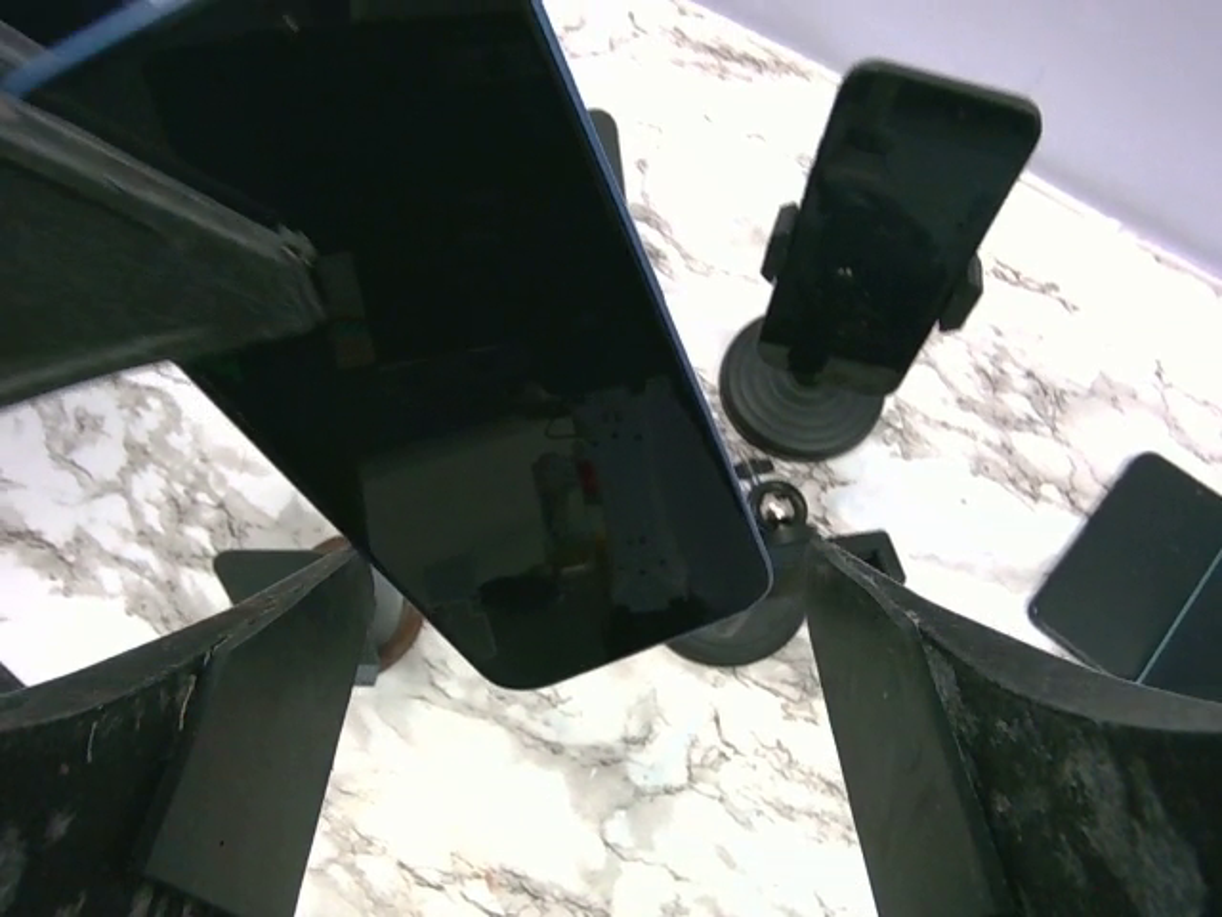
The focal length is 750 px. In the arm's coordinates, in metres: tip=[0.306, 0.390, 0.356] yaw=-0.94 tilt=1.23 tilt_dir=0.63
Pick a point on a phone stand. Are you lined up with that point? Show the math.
Phone stand: pixel (795, 419)
Going straight down, the gripper lands at: (586, 566)
Gap right in the image ≈ 0.122 m
Gap up in the image ≈ 0.169 m
Image right, in the arm's axes = (cos(yaw), sin(yaw)) = (cos(-0.94), sin(-0.94)) = (0.590, -0.808)
Image up, in the arm's axes = (-sin(yaw), cos(yaw)) = (0.808, 0.590)
Move = gap right * image right + gap up * image up = 0.122 * (0.590, -0.808) + 0.169 * (0.808, 0.590) = (0.209, 0.001) m
New position = tip + move = (0.306, 0.390) + (0.209, 0.001) = (0.515, 0.391) m
Distance to move = sqrt(0.209^2 + 0.001^2) = 0.209 m
Lined up (within 0.02 m)? 0.209 >= 0.02, so no
